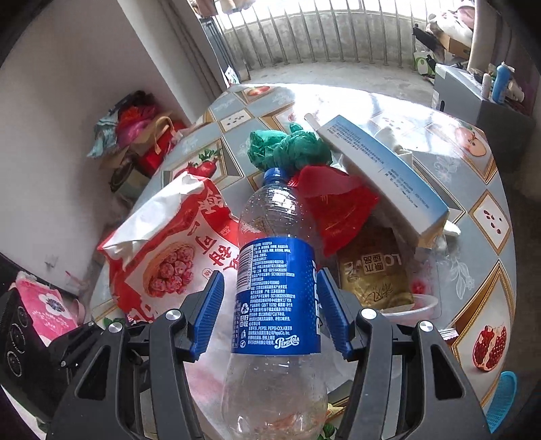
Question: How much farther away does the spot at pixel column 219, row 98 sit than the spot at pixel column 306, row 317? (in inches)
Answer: 14.5

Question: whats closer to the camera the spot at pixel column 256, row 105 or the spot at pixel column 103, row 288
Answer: spot at pixel column 103, row 288

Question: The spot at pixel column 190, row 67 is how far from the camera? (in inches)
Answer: 36.9

